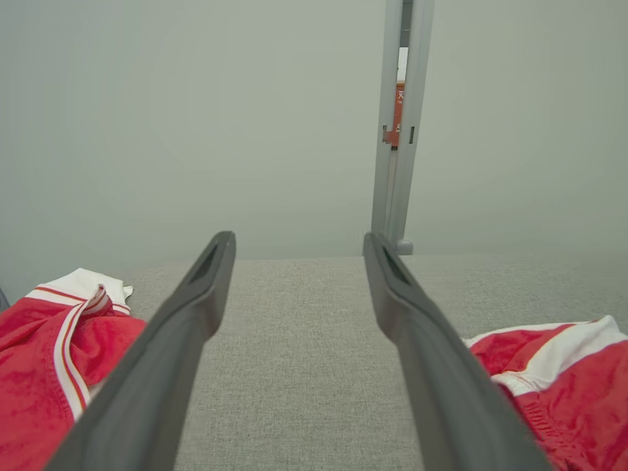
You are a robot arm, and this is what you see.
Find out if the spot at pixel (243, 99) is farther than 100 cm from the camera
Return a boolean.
False

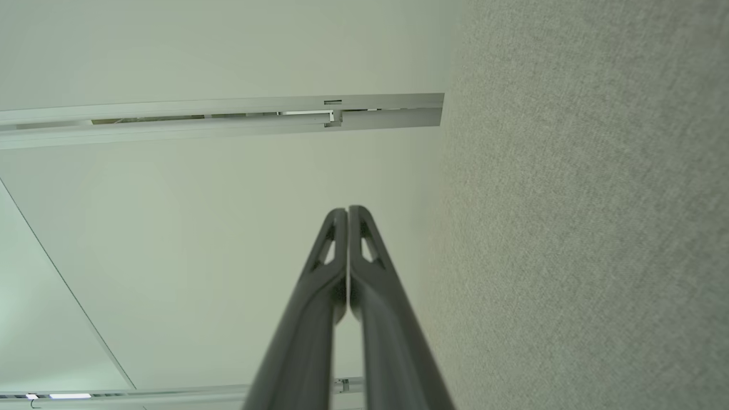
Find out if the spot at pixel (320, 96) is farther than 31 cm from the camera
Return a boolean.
True

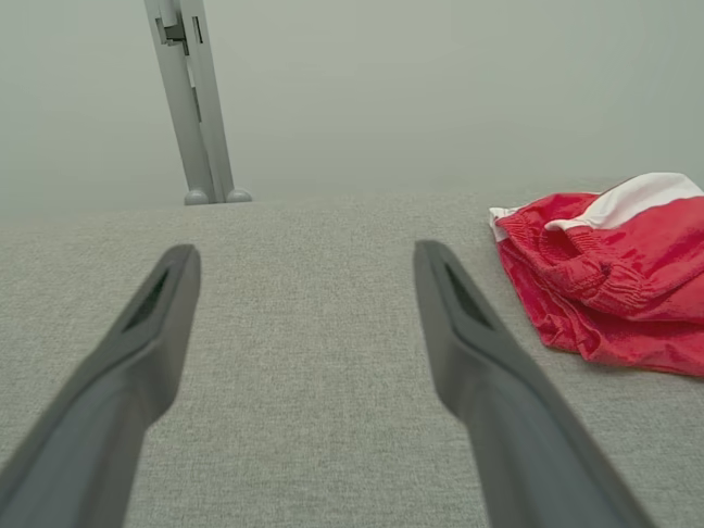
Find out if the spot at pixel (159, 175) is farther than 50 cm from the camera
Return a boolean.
True

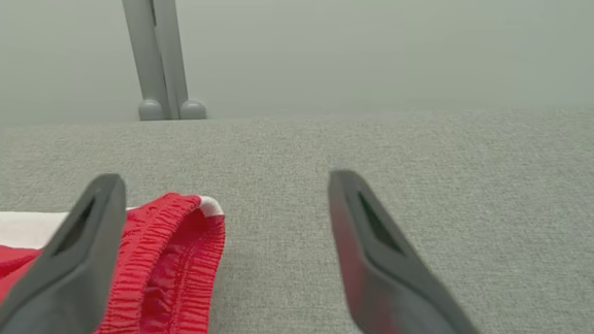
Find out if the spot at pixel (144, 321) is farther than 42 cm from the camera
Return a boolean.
False

